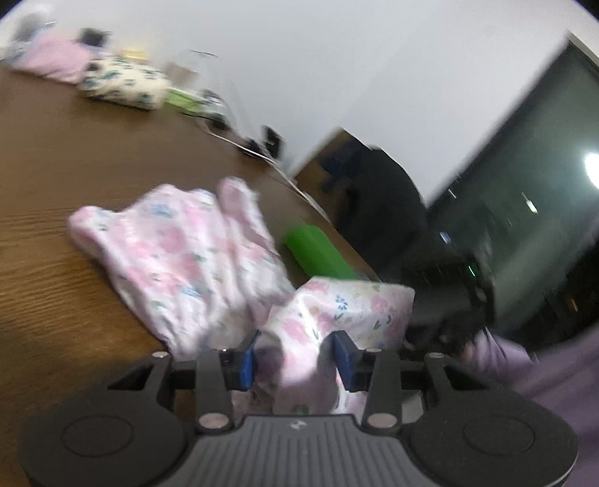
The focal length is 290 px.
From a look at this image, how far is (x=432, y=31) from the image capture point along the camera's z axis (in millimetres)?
953

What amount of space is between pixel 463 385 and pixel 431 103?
4.069ft

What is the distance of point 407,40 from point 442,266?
1.277 meters

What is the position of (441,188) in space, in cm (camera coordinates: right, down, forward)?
(56.2, -22.5, 103.0)

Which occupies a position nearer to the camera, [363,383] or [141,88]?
[363,383]

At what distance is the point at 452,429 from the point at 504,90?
1.342m

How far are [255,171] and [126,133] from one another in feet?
0.846

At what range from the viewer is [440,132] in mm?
1005

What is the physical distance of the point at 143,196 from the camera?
0.257 meters

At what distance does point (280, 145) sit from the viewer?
627 mm

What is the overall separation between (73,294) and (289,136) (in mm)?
1094

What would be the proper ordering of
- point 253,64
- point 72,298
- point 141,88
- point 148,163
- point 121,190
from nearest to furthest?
point 72,298, point 121,190, point 148,163, point 141,88, point 253,64

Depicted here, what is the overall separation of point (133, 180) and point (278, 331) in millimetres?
243

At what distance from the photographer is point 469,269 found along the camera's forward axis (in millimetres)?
262

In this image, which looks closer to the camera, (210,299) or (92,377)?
(92,377)

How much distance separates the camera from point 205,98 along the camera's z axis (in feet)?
2.062

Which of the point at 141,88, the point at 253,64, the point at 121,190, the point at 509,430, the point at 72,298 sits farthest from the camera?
the point at 253,64

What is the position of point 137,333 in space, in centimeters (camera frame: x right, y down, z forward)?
(-10.1, 5.5, 15.2)

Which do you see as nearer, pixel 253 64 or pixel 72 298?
pixel 72 298

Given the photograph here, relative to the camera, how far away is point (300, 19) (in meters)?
0.710

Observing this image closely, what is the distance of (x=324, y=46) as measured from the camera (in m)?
0.853

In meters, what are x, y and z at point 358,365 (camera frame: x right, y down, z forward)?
(0.023, 0.046, 0.101)

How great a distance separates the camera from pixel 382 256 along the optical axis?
2.784 feet
